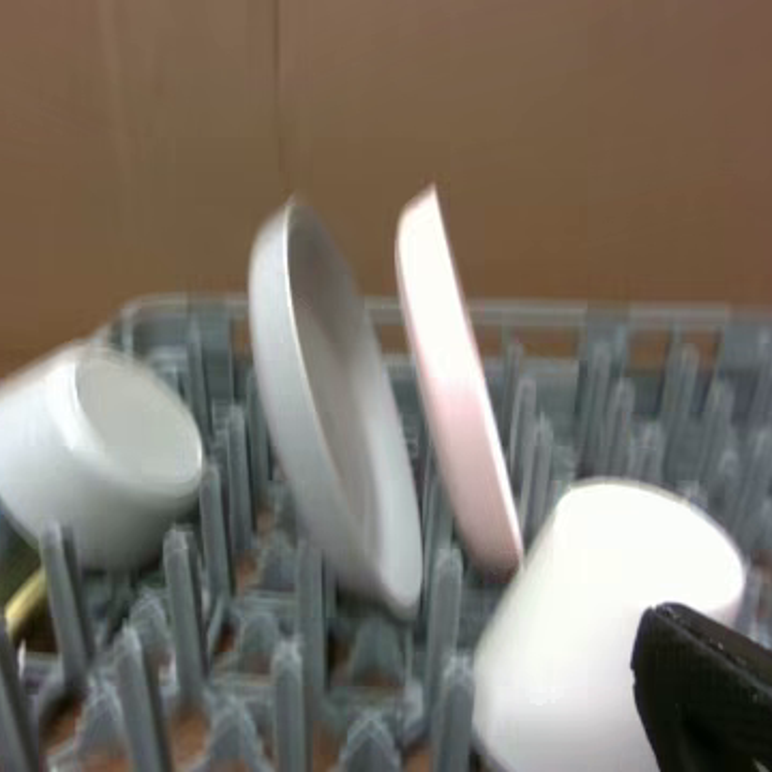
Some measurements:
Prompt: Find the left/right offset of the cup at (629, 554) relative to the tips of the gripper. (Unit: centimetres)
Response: Looks like 9.4 cm right.

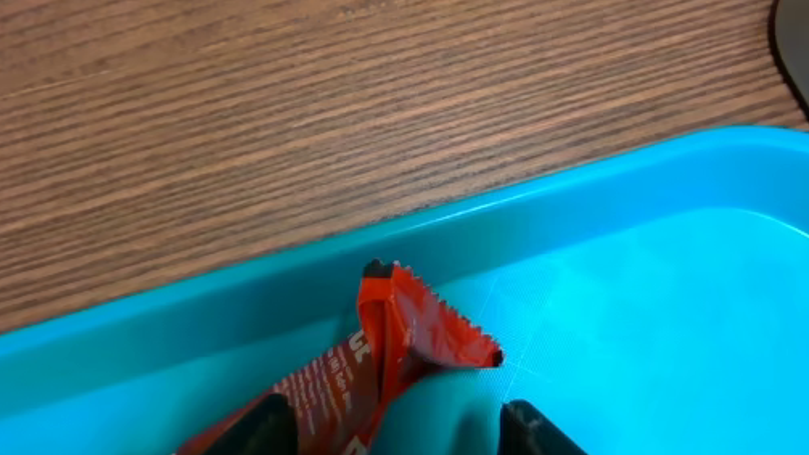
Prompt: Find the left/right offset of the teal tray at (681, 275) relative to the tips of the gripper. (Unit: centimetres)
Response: Looks like 6.8 cm right.

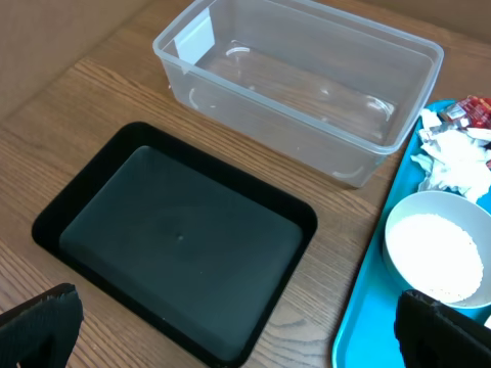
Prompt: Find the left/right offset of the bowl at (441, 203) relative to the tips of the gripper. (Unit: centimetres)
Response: Looks like 22.0 cm right.

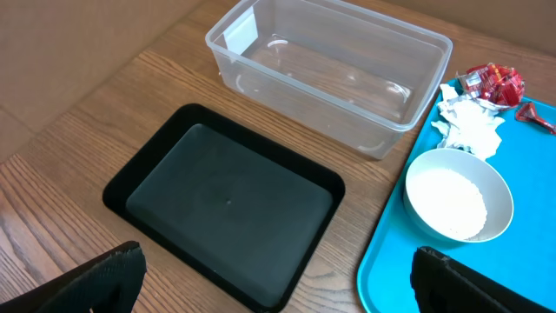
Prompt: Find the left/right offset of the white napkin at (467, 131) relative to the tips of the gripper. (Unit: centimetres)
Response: Looks like 26.4 cm right.

